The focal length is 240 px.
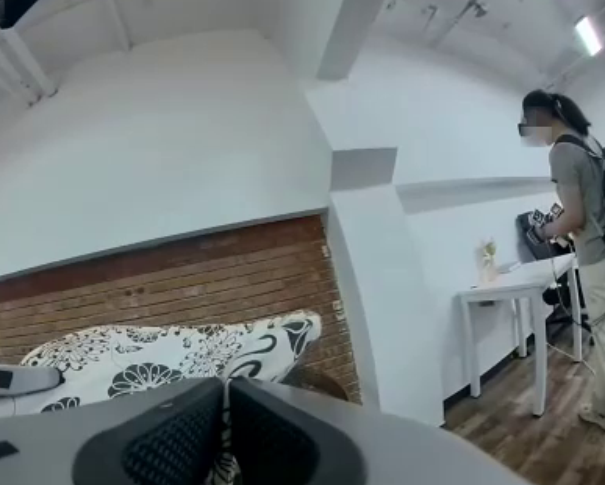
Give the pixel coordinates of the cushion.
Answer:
(157, 351)

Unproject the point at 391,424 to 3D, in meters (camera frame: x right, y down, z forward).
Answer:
(0.032, 0.056, 0.064)

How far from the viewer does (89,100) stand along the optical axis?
0.303m

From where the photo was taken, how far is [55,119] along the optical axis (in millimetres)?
283

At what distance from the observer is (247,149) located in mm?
345

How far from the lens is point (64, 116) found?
289 millimetres

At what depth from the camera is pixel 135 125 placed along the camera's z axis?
1.036 feet

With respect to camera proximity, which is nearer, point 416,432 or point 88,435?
point 88,435

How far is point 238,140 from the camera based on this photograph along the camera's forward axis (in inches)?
13.55

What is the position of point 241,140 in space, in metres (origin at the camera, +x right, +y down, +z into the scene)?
(-0.088, -0.161, 0.345)

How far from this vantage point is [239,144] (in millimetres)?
344

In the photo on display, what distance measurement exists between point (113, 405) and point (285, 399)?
0.062 meters

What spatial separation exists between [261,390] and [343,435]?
40 mm

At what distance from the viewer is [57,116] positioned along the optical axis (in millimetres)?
284

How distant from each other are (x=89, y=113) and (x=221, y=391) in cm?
52.2
